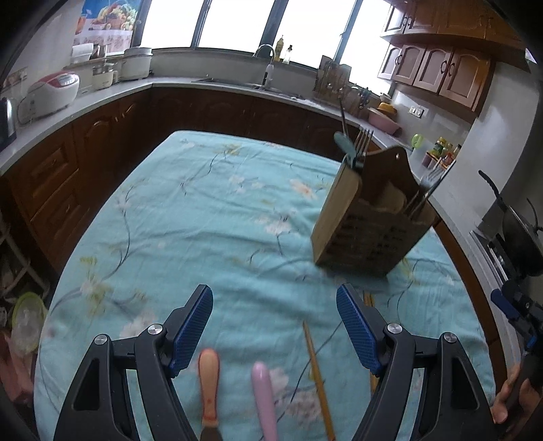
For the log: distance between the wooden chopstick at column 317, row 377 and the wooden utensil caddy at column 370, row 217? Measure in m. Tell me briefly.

Roughly 0.212 m.

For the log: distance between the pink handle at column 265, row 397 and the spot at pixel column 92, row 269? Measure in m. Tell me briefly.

Roughly 0.274 m.

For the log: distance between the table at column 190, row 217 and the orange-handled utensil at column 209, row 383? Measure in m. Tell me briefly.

Roughly 0.252 m.

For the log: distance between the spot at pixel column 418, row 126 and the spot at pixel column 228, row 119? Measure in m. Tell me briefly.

Roughly 1.606 m.

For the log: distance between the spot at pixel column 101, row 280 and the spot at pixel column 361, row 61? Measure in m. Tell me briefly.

Roughly 2.394 m.

